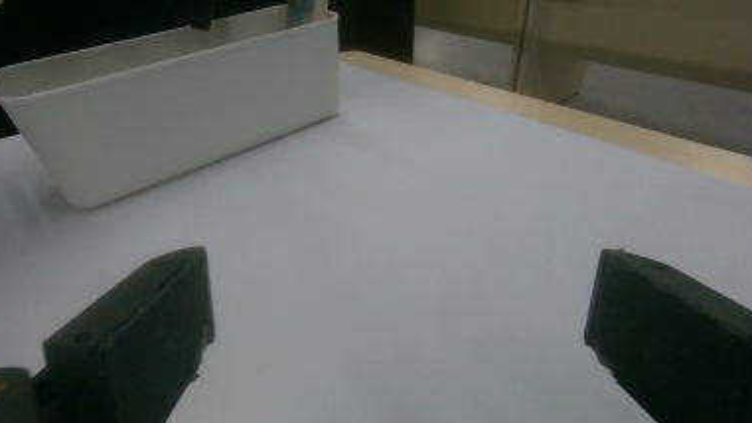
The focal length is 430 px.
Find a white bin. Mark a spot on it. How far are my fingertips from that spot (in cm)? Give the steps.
Where the fingertips would meet: pixel (392, 270), depth ~ 11.2 cm
White bin: pixel (178, 101), depth ~ 33.4 cm
Forward = object depth - fingertip depth = 33.4 - 11.2 = 22.2 cm
Right of the fingertips ~ -14.9 cm
Down from the fingertips ~ -11.5 cm
Distance = sqrt(forward**2 + right**2 + down**2) = sqrt(22.2**2 + (-14.9)**2 + (-11.5)**2) = 29.1 cm
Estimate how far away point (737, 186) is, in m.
0.305
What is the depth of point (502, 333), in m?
0.225
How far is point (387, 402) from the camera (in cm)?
20.0
